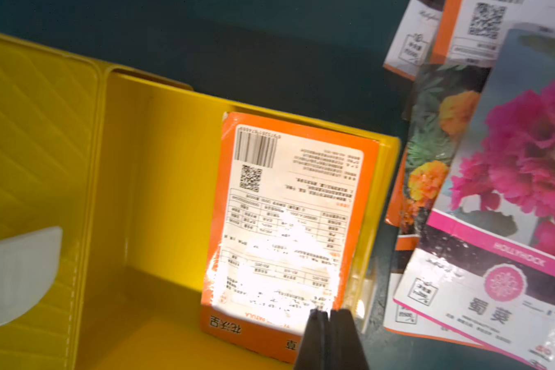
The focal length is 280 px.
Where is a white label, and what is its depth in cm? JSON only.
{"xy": [407, 54], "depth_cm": 18.5}
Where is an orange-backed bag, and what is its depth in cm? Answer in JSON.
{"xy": [295, 177], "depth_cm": 19.6}
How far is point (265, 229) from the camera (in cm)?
20.7
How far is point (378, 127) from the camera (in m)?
0.195
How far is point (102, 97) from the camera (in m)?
0.144
